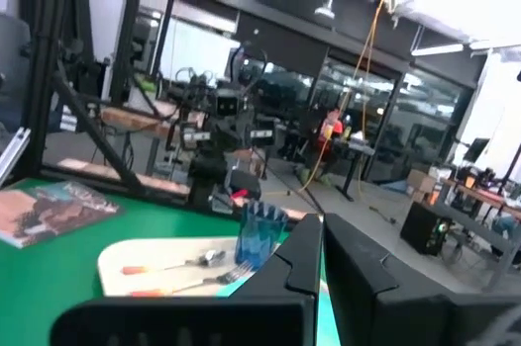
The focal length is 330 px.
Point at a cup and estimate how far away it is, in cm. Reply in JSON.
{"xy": [264, 217], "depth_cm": 64.1}
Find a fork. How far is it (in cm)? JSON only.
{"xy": [232, 276], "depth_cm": 56.8}
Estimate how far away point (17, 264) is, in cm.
44.7
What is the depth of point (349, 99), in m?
4.82
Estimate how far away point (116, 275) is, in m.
0.48
